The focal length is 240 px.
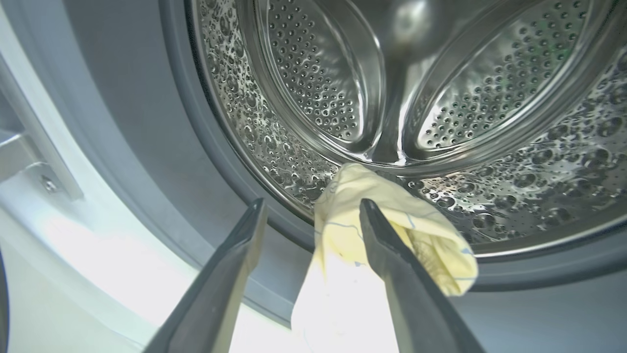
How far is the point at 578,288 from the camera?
143mm

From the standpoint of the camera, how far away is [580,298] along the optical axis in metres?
0.140
